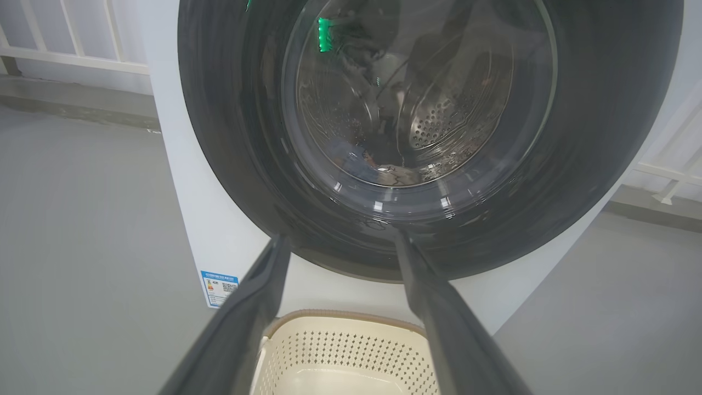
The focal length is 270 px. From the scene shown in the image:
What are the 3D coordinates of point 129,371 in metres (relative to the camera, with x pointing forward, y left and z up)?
(0.421, 0.368, -0.299)

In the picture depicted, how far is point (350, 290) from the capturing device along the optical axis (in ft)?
1.514

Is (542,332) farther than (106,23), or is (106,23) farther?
(106,23)

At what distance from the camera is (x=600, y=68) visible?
0.789 feet

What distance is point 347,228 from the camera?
360 mm

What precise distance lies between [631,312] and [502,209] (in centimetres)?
74.5

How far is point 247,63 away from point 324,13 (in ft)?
0.300

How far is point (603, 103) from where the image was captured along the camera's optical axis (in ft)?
0.834

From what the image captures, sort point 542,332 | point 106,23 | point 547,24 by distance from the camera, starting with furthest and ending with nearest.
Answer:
point 106,23 > point 542,332 > point 547,24

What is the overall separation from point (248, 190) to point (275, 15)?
19.1cm

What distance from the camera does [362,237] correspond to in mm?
363

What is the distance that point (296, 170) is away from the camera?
0.335 metres

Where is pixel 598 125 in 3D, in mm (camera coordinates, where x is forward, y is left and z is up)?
(265, -254, 68)

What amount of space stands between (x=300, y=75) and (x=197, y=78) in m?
0.102

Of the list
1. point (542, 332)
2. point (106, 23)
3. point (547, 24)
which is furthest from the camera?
point (106, 23)

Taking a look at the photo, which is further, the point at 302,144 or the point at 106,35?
the point at 106,35

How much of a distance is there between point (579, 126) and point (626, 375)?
638 millimetres

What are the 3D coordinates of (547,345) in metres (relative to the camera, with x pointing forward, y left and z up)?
(0.571, -0.432, -0.341)

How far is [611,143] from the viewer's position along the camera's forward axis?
268 mm

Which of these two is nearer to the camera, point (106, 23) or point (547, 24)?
point (547, 24)

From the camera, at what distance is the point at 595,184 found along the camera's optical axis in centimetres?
28.8

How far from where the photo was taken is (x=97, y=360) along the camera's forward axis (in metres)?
0.425

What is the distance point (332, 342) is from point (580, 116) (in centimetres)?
46.7
